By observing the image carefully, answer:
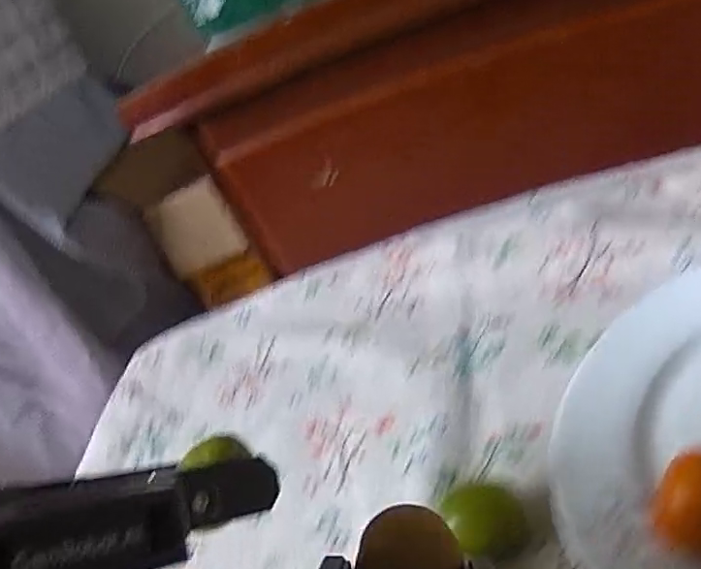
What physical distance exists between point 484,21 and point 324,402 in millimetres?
218

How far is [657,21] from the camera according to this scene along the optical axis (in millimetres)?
342

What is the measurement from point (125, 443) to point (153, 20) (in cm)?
57.4

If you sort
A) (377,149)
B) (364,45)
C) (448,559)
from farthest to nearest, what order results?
(377,149), (364,45), (448,559)

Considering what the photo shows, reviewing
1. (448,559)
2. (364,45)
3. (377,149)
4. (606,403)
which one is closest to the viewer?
(448,559)

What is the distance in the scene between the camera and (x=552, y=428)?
284 mm

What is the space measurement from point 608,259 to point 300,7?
0.673 feet

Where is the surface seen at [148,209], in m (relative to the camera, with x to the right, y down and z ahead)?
(-0.177, -0.069, 0.622)

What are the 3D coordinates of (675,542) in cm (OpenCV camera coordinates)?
(10.0, 7.7, 19.5)

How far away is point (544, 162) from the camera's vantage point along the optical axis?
1.329 ft

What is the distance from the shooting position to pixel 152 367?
19.18 inches

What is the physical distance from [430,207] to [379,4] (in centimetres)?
13.3

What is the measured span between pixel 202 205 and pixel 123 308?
0.123m

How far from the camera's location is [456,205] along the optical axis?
43.1 centimetres

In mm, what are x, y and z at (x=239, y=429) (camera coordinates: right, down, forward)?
(-61, 79, 390)

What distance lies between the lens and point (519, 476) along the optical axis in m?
0.272

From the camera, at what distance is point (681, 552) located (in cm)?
20.0

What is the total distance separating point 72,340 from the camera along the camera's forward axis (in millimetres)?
599

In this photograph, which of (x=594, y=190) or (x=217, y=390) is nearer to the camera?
(x=594, y=190)

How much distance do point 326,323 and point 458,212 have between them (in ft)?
0.339

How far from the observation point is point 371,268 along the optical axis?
1.472ft

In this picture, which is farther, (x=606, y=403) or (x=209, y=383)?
(x=209, y=383)
